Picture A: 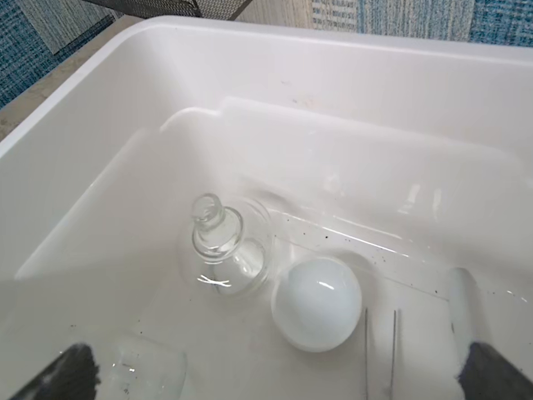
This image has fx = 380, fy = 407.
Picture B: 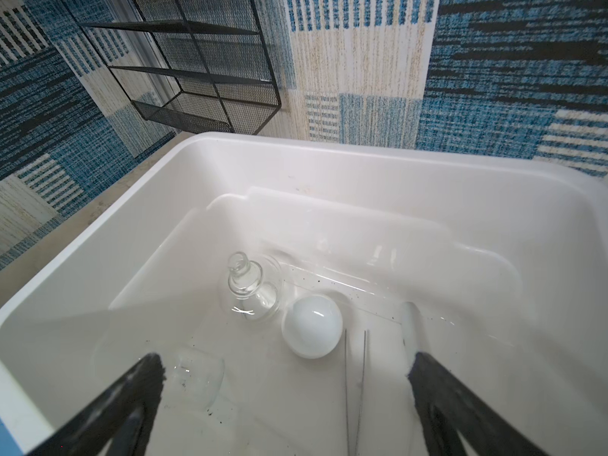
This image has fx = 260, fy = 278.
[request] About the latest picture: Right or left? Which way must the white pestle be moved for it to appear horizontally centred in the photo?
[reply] left
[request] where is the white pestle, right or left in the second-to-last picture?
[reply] right
